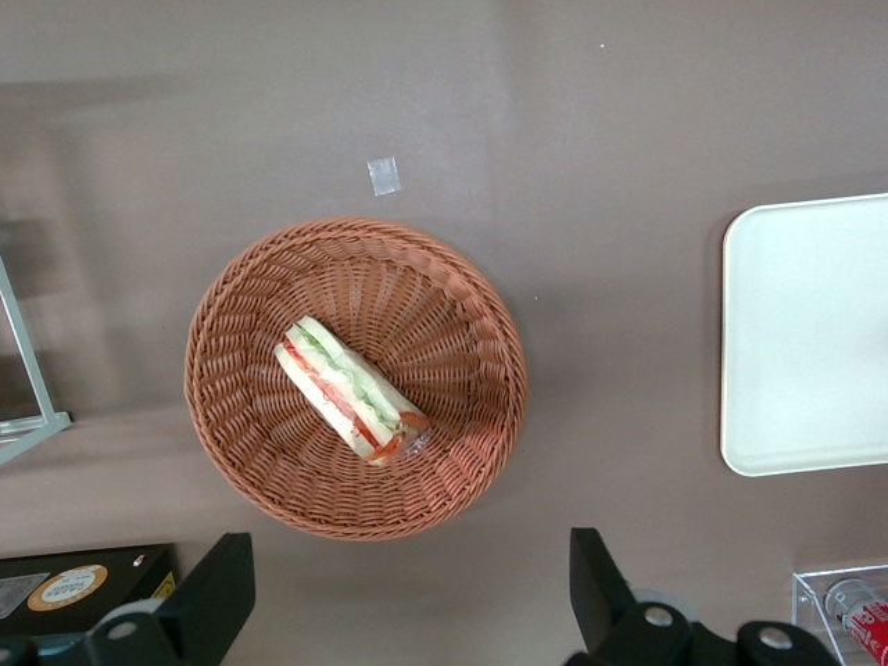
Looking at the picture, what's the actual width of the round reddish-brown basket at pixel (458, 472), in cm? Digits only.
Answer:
29.5
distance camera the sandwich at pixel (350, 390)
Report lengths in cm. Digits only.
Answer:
42.9
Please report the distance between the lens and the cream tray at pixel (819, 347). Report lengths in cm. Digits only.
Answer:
51.4
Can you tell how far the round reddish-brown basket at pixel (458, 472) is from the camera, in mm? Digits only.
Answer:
505
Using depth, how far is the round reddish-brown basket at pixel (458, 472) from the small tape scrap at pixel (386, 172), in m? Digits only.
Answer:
0.282
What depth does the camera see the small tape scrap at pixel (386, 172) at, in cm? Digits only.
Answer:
48.1
